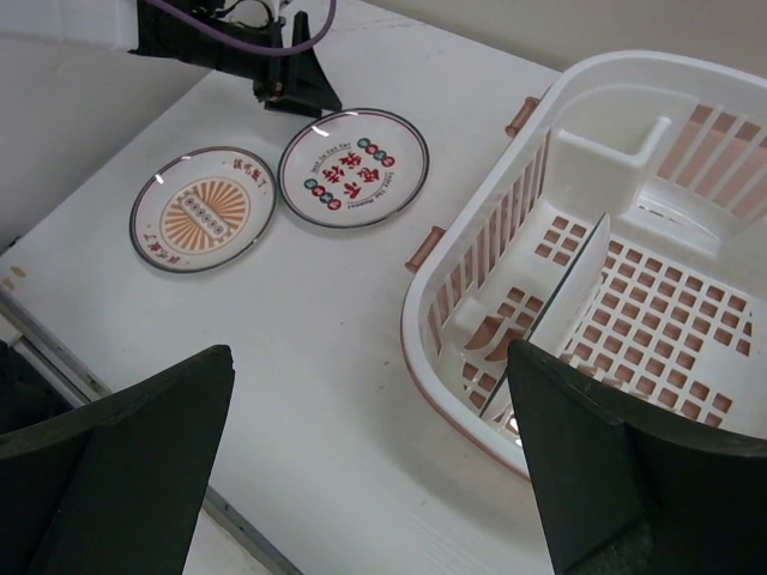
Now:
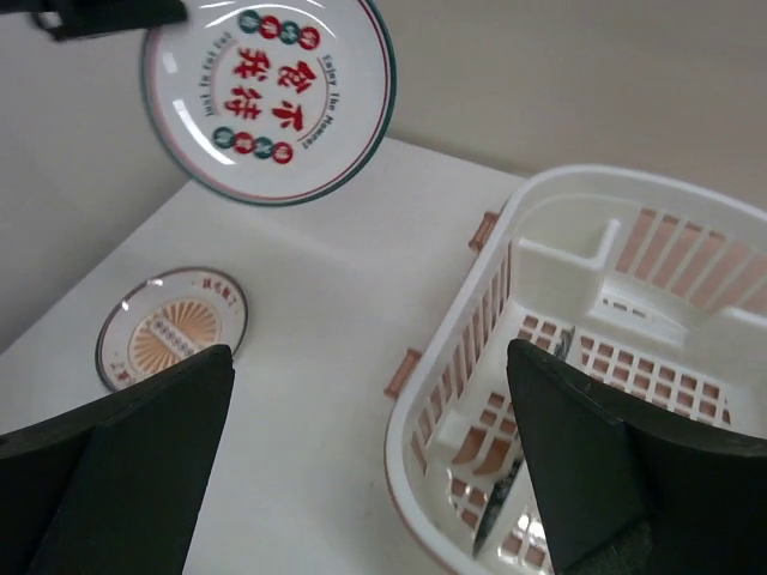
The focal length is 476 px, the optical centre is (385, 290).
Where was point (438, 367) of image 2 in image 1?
[461, 245]
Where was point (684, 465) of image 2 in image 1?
on the gripper
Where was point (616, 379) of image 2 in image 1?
[640, 284]
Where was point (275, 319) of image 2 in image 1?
[302, 203]
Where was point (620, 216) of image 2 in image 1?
[671, 113]
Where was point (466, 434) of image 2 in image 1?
[482, 321]
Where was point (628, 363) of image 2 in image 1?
[655, 270]
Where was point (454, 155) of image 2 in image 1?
[501, 47]
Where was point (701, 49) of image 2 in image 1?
out of view
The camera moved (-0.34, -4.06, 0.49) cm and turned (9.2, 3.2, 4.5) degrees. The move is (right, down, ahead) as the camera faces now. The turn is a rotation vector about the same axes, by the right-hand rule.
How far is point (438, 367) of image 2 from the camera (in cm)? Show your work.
Same point in image 1: (461, 245)
Lens distortion: small
With the camera's turn undone = (461, 245) rotated by (-9.2, -3.2, -4.5) degrees = (433, 317)
Disparity in y = 317 - 367 = -50 px
Pixels from centre = 317 - 290 = 27 px
Depth = (focal length * move down - pixels from centre * move ahead) / disparity = (476 * (-4.06) - 27 * 0.49) / (-50) = (-1932.56 - 13.23) / (-50) = -1945.79 / (-50) = 38.9 cm
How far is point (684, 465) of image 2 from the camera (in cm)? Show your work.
Same point in image 1: it moves with the camera, so can't triangulate
Depth by eye ~ 6.0 cm
